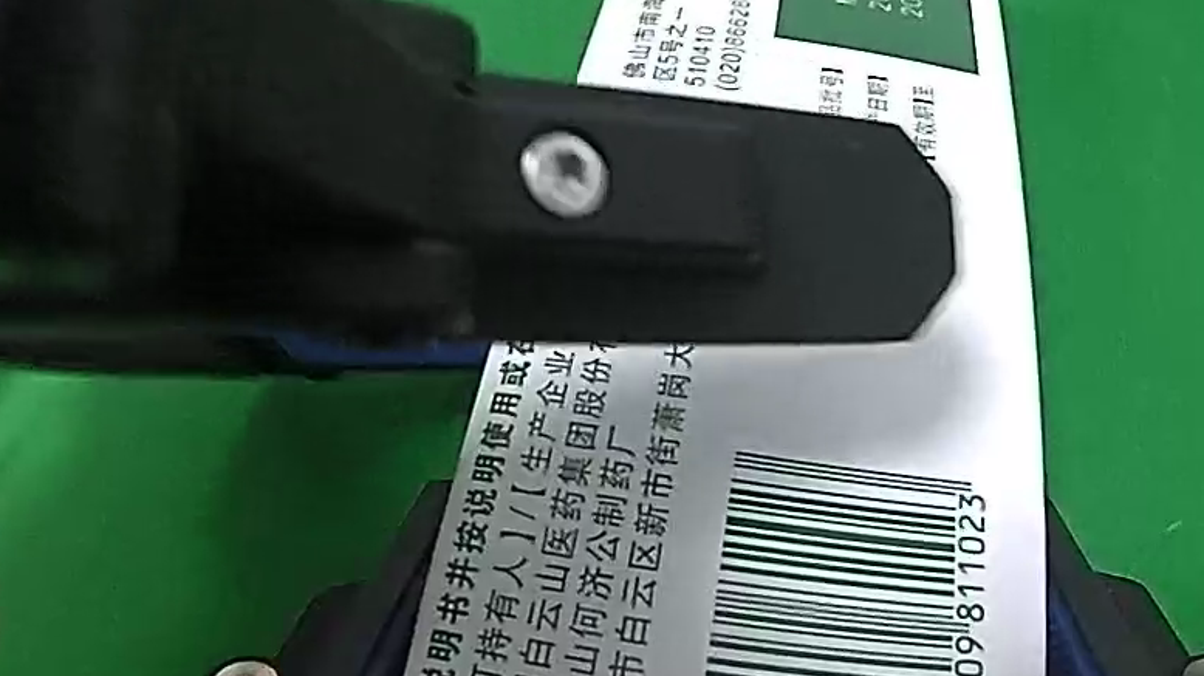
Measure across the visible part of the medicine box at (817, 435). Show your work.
Real size ≈ 6.1 cm
Edge pixels: (480, 384), (1043, 470)
Size in pixels = √((1043 − 480)² + (470 − 384)²) = 570 px
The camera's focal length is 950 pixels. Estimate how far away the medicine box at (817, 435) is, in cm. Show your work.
Depth = focal length × real size ÷ size in pixels = 950 × 6.1 ÷ 570 = 10.2 cm
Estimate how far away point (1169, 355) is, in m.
0.144
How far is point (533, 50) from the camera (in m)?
0.213
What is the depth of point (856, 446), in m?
0.095
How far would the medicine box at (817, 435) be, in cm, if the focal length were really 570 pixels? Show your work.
Depth = focal length × real size ÷ size in pixels = 570 × 6.1 ÷ 570 = 6.1 cm
